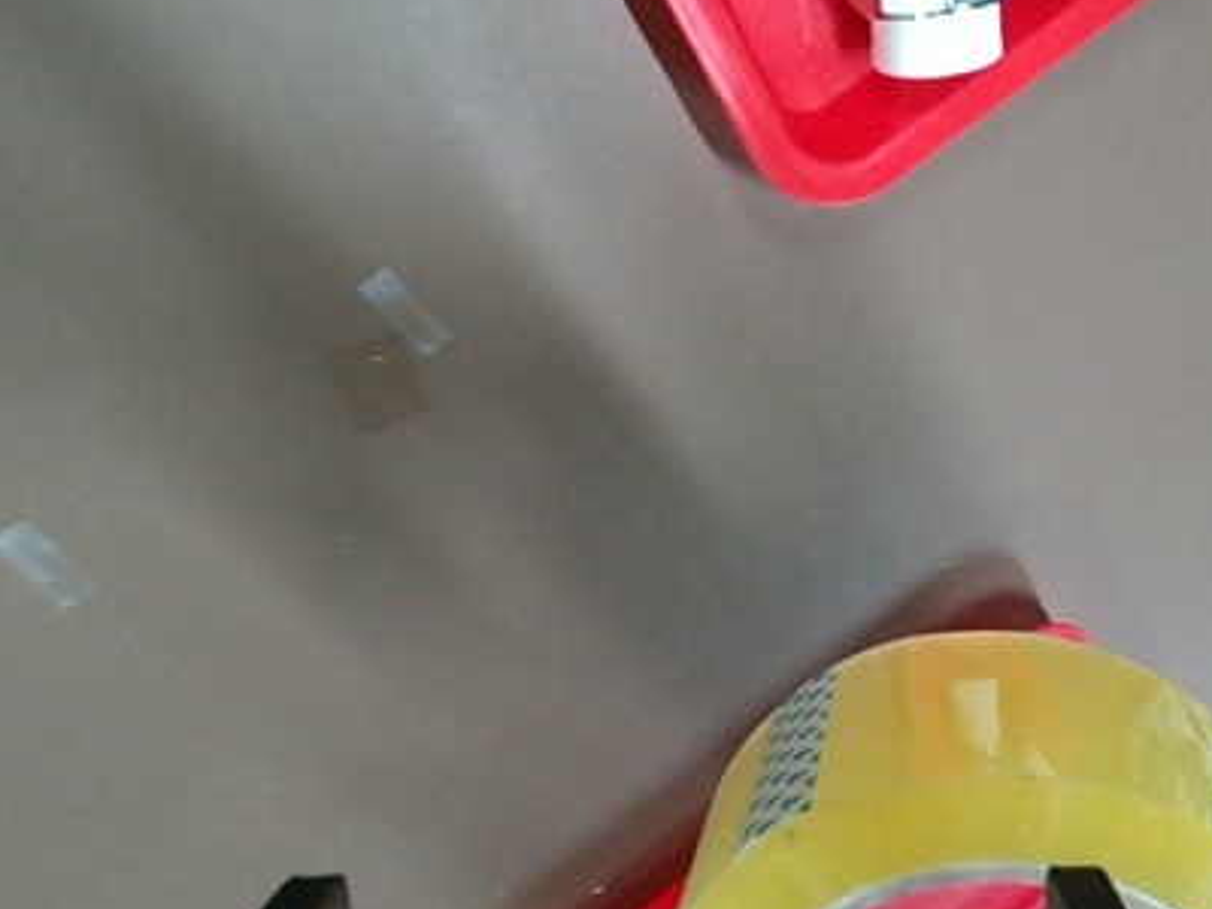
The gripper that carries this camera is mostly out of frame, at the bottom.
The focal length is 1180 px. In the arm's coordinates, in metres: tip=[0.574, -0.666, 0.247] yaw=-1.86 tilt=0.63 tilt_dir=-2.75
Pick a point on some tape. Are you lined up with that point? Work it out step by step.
Tape: pixel (955, 755)
Spot straight below the gripper: (389, 257)
Offset right in the image ≈ 0.039 m
Offset up in the image ≈ 0.010 m, ignoring height (the point only appears below the landing spot because of the viewpoint)
Image right, in the arm's axes = (cos(yaw), sin(yaw)) = (cos(-1.86), sin(-1.86)) = (-0.285, -0.958)
Image up, in the arm's axes = (-sin(yaw), cos(yaw)) = (0.958, -0.285)
Move = offset right × image right + offset up × image up = 0.039 × (-0.285, -0.958) + 0.010 × (0.958, -0.285) = (-0.002, -0.040) m
Goal = tip + move = (0.574, -0.666) + (-0.002, -0.040) = (0.572, -0.706) m
Length of the move = √((-0.002)² + (-0.040)²) = 0.040 m
Lined up (within 0.02 m)? 0.040 ≥ 0.02, so no
